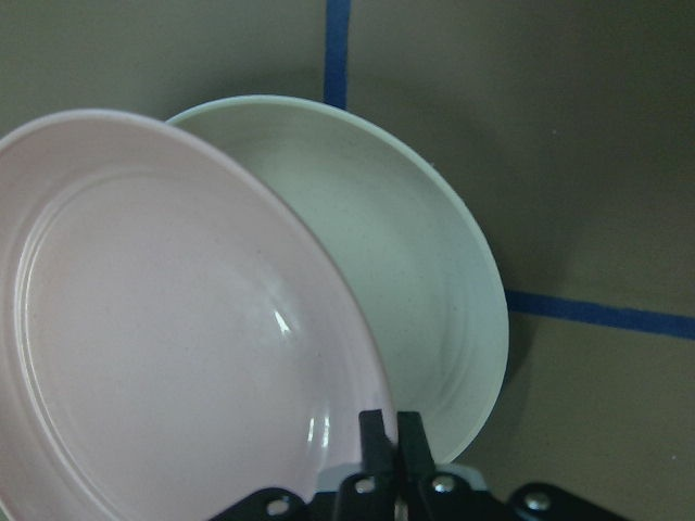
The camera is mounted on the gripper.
farther of the spot at (204, 473) and the spot at (315, 195):
spot at (315, 195)
farther of the spot at (624, 43) and the spot at (420, 279):
spot at (420, 279)
d(the spot at (204, 473), the spot at (438, 107)) (inches):
6.6
depth of the spot at (474, 87) (inches):
7.9
the spot at (541, 214) distance to camera (inches):
8.3
the spot at (438, 107) depth estimate (inches):
8.1
measured distance the spot at (315, 195) to the spot at (420, 279) (inches):
2.4
